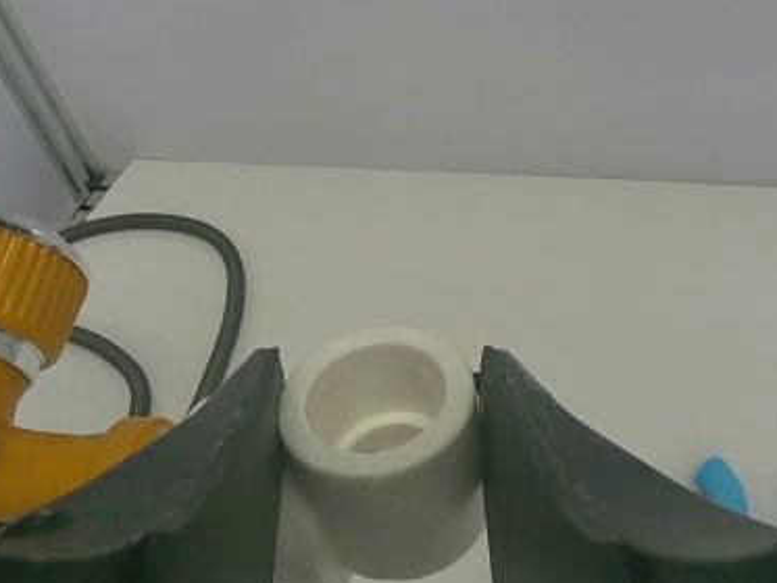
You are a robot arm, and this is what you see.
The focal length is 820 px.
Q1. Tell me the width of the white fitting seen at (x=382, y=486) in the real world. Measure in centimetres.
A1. 3.0 centimeters

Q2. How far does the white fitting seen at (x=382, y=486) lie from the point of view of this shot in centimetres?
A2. 12.1 centimeters

